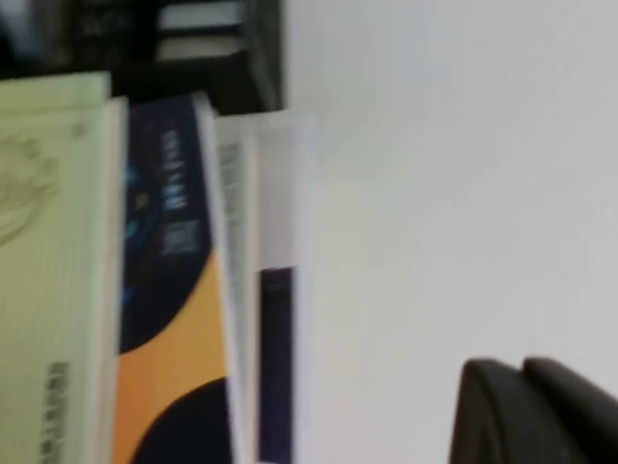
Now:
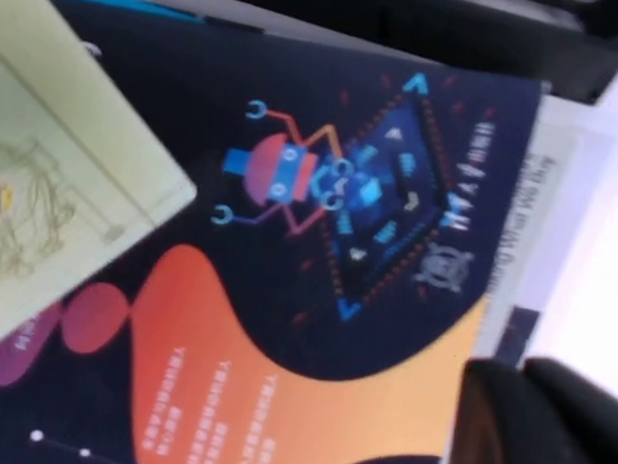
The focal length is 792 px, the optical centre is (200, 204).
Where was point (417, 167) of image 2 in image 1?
[137, 177]
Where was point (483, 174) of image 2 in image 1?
[182, 163]
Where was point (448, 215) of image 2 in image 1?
[168, 201]
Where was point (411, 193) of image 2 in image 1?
[140, 195]
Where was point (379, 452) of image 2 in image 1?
[177, 393]
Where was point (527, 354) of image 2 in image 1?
[291, 297]
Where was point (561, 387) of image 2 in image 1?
on the gripper
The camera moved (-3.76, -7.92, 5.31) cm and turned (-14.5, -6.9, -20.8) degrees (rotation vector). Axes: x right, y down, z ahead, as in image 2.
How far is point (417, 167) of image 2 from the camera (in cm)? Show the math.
In image 1: (137, 177)
Lens distortion: small
With the camera's turn undone = (137, 177) rotated by (14.5, 6.9, 20.8) degrees = (282, -30)
Parallax in y = -30 - 167 = -197 px
Pixels from centre = -30 - 204 = -234 px
Depth = (focal length × move down - pixels from centre × move ahead) / parallax = (792 × (-7.92) - (-234) × 5.31) / (-197) = (-6272.64 - (-1242.54)) / (-197) = -5030.1 / (-197) = 25.5 cm
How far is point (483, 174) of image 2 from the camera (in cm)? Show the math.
In image 1: (182, 163)
Lens distortion: small
With the camera's turn undone = (182, 163) rotated by (14.5, 6.9, 20.8) degrees = (332, -28)
Parallax in y = -28 - 174 = -202 px
Pixels from centre = -28 - 204 = -232 px
Depth = (focal length × move down - pixels from centre × move ahead) / parallax = (792 × (-7.92) - (-232) × 5.31) / (-202) = (-6272.64 - (-1231.92)) / (-202) = -5040.72 / (-202) = 25.0 cm
